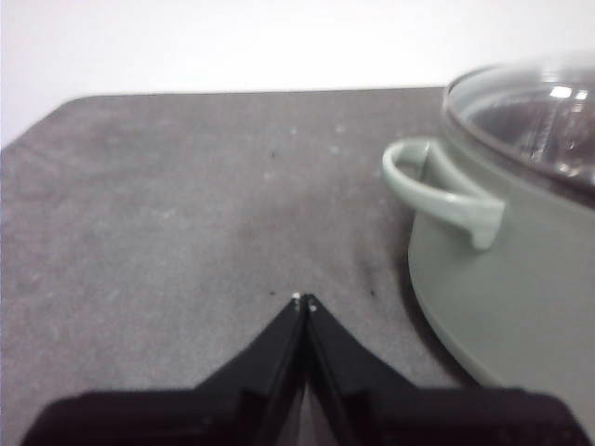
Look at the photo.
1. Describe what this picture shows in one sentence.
A grey-green pot with a clear lid stands on the right of a dark grey speckled surface, with black gripper fingers at the bottom edge and a white background behind.
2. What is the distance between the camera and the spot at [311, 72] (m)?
From the lens, the spot at [311, 72] is about 0.747m away.
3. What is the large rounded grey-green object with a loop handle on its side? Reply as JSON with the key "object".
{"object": "pot"}
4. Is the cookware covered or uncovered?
Covered
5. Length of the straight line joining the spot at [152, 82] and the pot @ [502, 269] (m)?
distance from the spot at [152, 82] to the pot @ [502, 269] is roughly 0.692m
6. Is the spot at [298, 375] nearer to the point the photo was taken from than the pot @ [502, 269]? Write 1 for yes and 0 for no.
1
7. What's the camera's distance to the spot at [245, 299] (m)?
The distance from the camera to the spot at [245, 299] is 0.306m.
